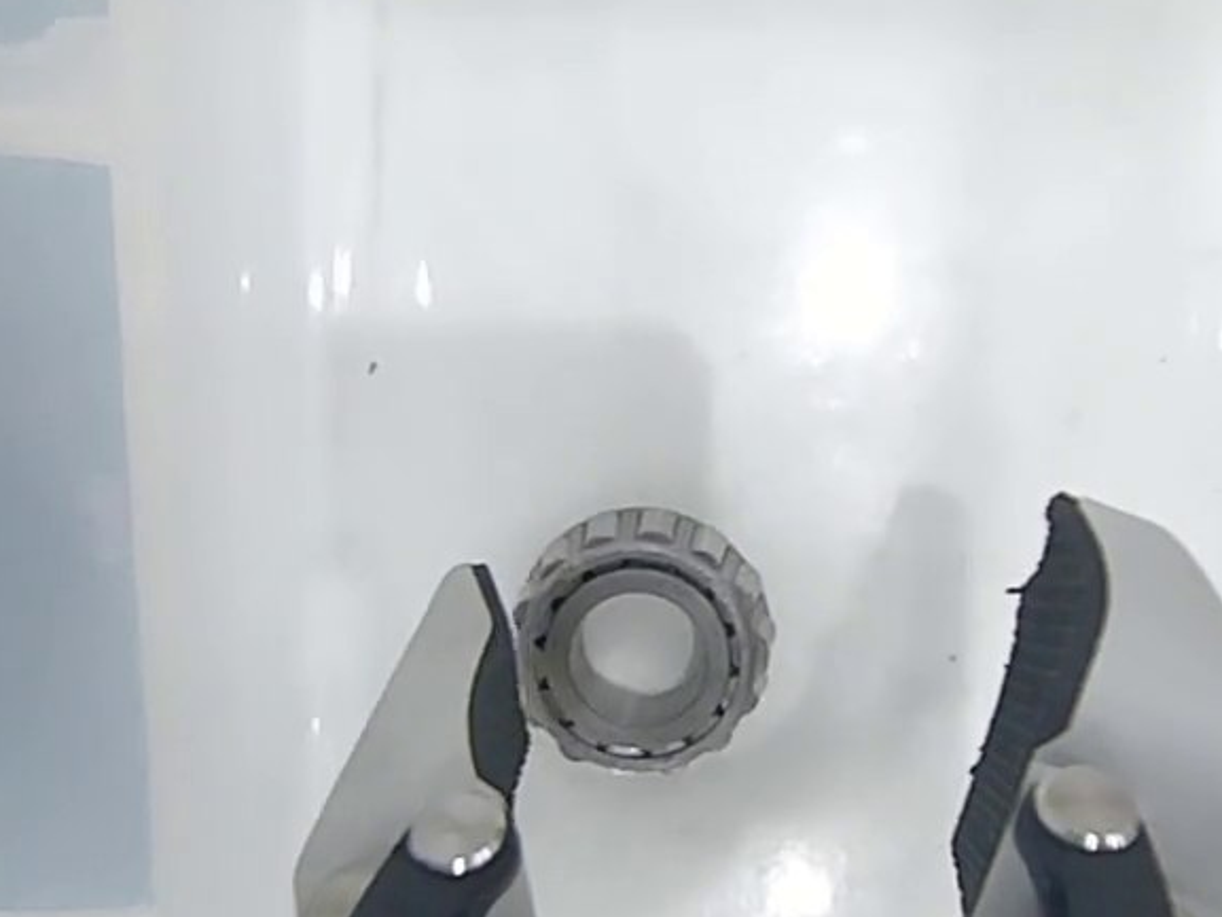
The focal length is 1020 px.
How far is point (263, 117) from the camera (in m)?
0.141
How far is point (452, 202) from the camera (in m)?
0.144
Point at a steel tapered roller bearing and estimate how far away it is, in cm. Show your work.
Location: (651, 646)
Edges: (629, 509), (663, 771)
Size in the image = sqrt((663 - 629)**2 + (771 - 509)**2) = 264 px
True size ~ 3.8 cm
Depth = focal length * true size / size in the image = 1020 * 3.8 / 264 = 14.7 cm
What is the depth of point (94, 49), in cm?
14.0
